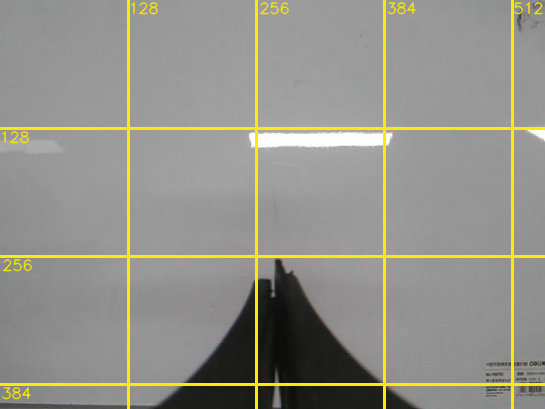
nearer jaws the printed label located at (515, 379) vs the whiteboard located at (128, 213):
The whiteboard.
